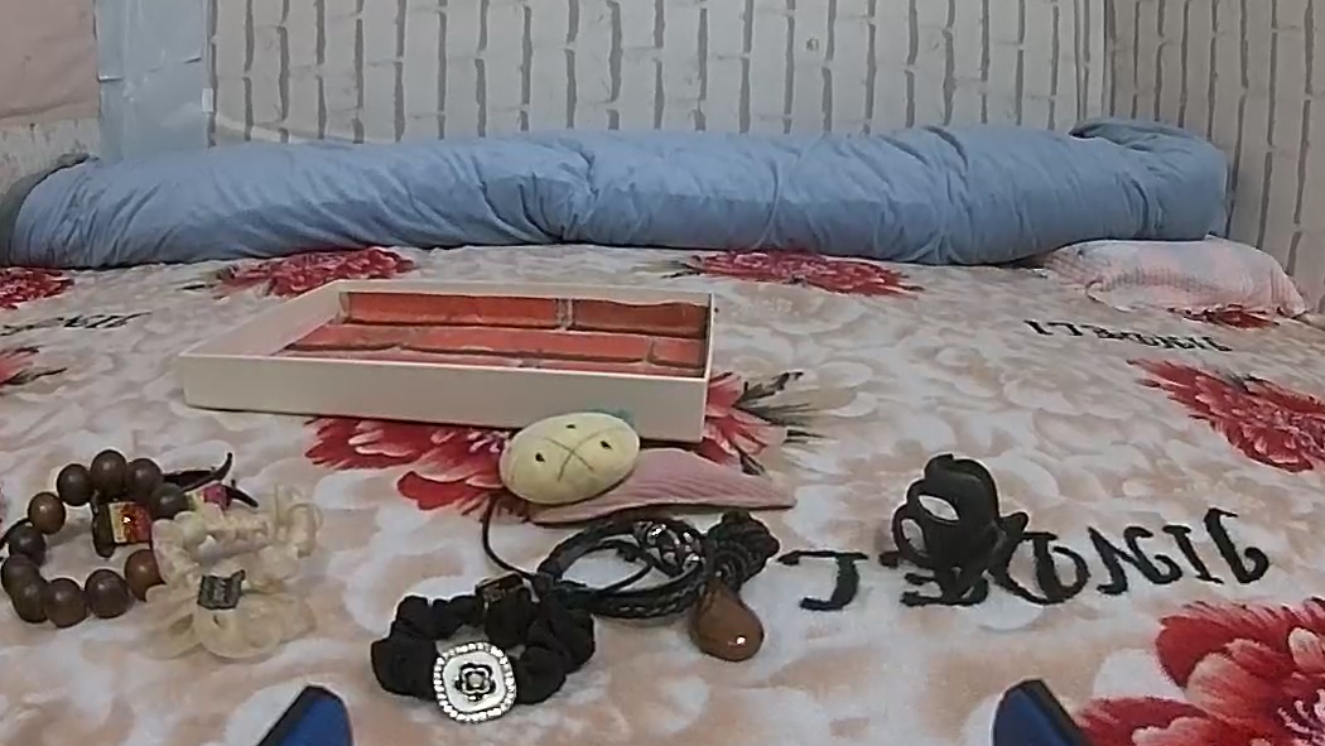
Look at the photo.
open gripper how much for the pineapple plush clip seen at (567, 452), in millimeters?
Just about 39 millimeters.
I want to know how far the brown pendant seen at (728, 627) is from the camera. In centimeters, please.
Maybe 25.9 centimeters.
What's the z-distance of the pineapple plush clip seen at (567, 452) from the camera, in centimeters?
The depth is 31.8 centimeters.
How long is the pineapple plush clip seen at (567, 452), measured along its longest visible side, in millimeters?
Best guess, 61 millimeters.
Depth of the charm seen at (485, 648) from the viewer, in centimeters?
Approximately 21.5 centimeters.
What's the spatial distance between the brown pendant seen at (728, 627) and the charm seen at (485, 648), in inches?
It comes to 3.3 inches.
